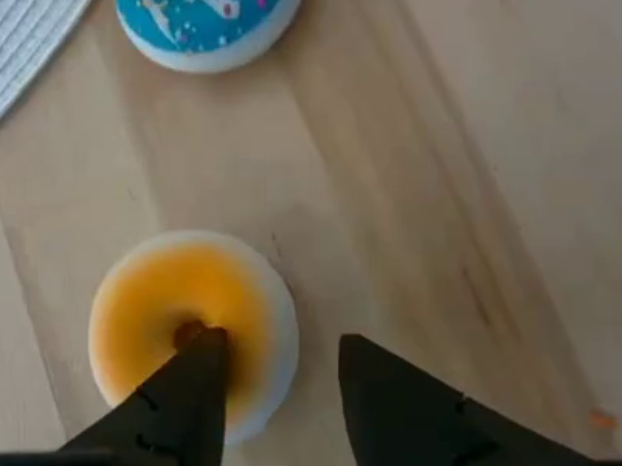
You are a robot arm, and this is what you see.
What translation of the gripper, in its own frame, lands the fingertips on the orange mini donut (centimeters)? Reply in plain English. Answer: 2.1cm to the left, 1.6cm up and 0.6cm forward to reach the orange mini donut.
